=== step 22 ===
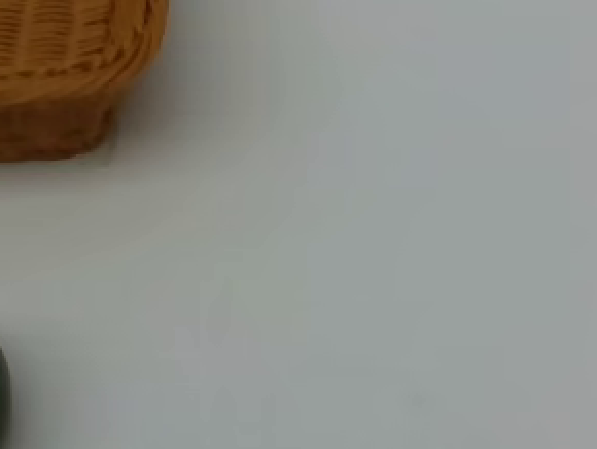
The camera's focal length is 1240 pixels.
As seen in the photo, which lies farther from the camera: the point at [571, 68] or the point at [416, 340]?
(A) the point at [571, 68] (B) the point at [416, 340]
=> (A) the point at [571, 68]
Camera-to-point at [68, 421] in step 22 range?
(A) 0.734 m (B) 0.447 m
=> (B) 0.447 m
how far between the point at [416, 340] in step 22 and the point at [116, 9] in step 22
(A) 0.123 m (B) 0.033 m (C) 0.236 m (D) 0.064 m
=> (C) 0.236 m
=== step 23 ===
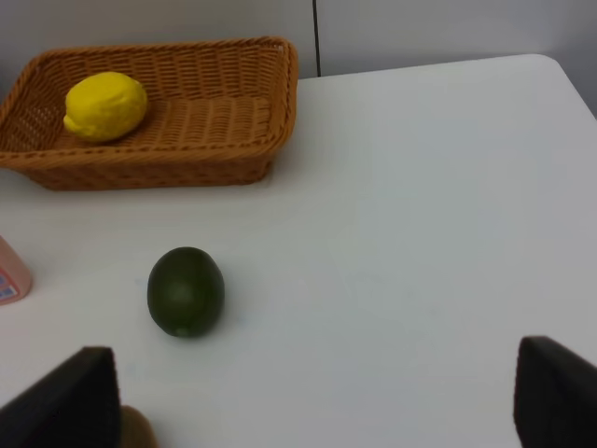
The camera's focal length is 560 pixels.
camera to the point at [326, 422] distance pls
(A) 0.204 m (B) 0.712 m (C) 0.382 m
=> (C) 0.382 m
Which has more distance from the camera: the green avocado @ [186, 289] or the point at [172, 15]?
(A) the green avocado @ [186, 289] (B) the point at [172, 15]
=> (B) the point at [172, 15]
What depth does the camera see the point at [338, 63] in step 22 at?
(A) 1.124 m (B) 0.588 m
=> (B) 0.588 m
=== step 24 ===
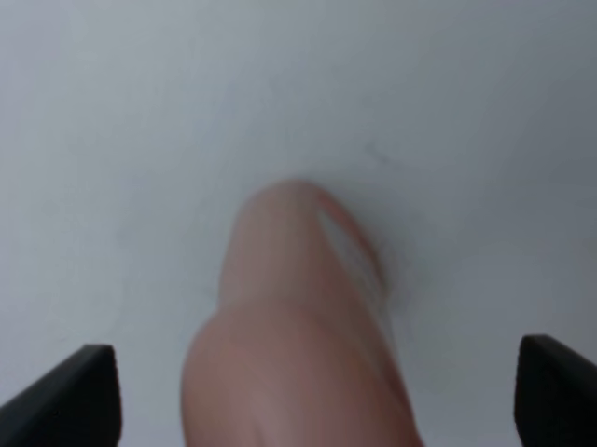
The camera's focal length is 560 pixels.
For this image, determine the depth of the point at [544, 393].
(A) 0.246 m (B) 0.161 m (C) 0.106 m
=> (C) 0.106 m
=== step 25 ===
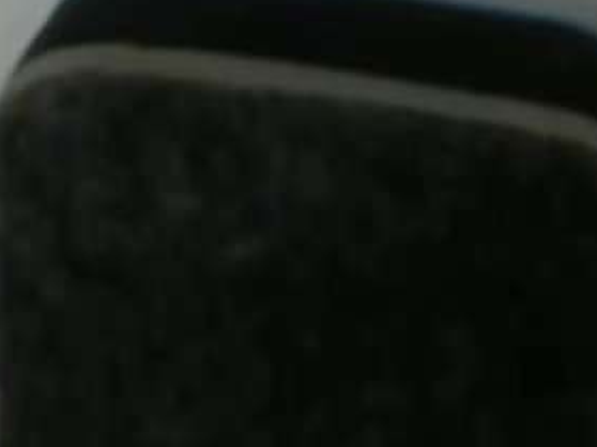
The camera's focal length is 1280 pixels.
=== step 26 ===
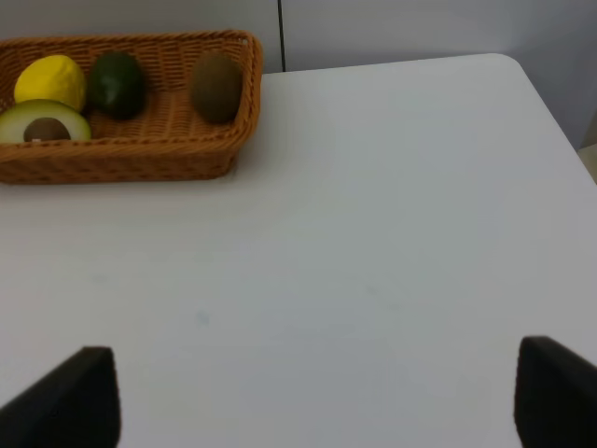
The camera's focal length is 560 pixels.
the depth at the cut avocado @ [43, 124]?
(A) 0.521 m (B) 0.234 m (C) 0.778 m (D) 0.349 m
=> (A) 0.521 m
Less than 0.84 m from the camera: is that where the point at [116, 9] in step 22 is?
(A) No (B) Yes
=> (B) Yes
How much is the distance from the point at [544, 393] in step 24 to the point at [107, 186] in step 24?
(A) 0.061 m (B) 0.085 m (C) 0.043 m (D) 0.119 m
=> (D) 0.119 m
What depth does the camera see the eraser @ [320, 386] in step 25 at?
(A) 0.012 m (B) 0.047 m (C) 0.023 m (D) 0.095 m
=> (D) 0.095 m
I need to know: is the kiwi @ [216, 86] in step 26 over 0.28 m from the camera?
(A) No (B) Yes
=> (B) Yes
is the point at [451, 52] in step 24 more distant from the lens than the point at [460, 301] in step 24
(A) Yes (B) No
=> (B) No
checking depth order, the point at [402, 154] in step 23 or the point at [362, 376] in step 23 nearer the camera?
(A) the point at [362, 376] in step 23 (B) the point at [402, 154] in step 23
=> (A) the point at [362, 376] in step 23
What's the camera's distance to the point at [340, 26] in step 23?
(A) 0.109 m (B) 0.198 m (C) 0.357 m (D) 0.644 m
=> (D) 0.644 m
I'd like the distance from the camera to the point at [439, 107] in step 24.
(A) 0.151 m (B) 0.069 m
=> (A) 0.151 m
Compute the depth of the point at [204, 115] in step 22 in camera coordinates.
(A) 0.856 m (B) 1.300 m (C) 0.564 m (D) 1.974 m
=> (C) 0.564 m
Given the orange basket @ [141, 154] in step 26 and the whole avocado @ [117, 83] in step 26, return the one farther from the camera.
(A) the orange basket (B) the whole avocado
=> (B) the whole avocado
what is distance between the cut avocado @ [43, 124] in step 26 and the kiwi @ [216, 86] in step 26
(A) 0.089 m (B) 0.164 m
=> (B) 0.164 m
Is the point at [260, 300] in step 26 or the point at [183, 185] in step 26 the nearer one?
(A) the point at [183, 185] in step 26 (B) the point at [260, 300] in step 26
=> (B) the point at [260, 300] in step 26
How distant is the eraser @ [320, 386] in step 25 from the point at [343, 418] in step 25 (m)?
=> 0.003 m
